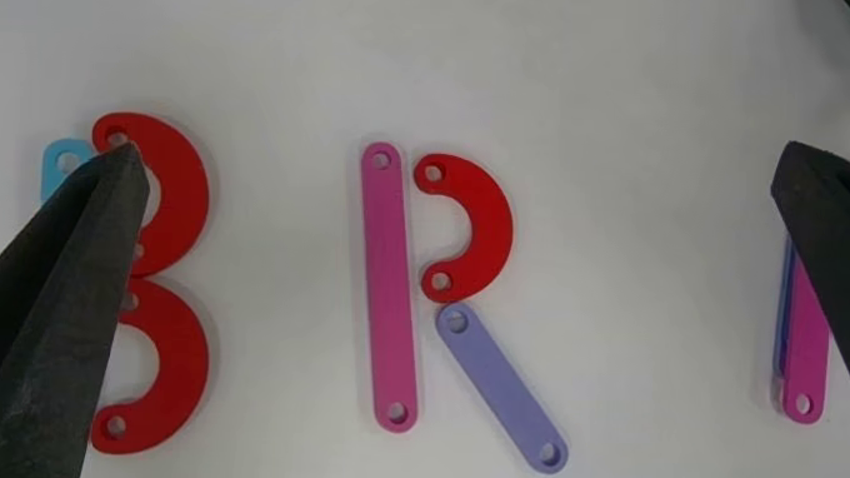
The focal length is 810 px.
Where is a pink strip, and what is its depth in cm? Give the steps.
Position in the image: (393, 349)
Endpoints: (382, 142), (396, 432)
Apparent size = √((396 − 382)² + (432 − 142)²) = 290 px
Real size ≈ 13.0 cm
Depth = focal length × real size ÷ apparent size = 810 × 13.0 ÷ 290 = 36.3 cm
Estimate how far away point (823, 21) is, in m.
0.44
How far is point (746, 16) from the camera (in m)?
0.43
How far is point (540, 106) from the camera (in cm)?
39.8
